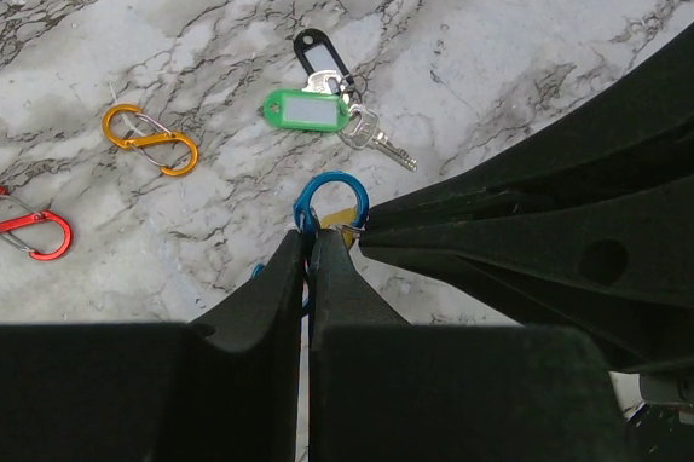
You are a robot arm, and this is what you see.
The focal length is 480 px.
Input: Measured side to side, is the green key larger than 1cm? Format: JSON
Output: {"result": true}
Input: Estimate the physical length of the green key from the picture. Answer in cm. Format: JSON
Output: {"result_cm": 4.8}
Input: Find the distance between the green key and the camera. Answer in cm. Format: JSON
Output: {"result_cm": 26.6}
